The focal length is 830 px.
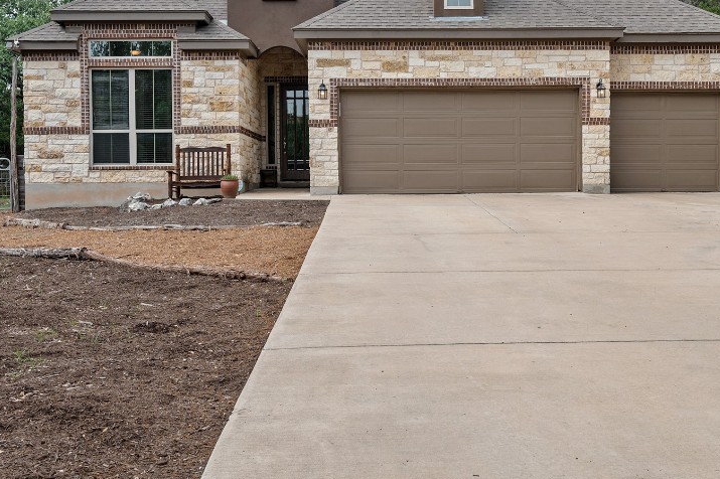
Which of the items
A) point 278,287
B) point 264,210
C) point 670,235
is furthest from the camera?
point 264,210

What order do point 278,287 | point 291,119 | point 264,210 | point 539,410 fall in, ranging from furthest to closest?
point 291,119 → point 264,210 → point 278,287 → point 539,410

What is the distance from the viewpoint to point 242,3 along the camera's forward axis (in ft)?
65.3

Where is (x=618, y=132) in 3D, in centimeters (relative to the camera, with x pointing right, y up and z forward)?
(556, 230, 1752)

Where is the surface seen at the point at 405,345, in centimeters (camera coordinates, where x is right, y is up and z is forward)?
(28, -66, 518)

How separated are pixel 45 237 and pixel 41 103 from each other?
674cm

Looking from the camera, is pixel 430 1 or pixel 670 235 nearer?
pixel 670 235

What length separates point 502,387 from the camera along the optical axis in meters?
4.32

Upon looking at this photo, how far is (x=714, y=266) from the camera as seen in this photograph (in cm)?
775

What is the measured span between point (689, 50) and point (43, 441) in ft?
53.9

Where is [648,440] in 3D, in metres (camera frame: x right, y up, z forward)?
(1.25, -0.87, 3.58)

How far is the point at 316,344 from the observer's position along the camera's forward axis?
5.19 meters

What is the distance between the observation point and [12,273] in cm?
884

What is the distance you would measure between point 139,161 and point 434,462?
1611 cm

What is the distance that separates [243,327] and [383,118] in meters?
11.3

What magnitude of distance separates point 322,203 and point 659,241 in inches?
288

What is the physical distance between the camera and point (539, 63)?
1675cm

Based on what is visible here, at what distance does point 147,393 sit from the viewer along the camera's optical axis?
4703 mm

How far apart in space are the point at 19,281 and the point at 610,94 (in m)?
12.8

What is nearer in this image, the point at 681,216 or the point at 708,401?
the point at 708,401

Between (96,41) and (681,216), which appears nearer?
(681,216)

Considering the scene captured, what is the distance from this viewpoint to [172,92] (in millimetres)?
18282

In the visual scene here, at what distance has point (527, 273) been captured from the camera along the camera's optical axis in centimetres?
748
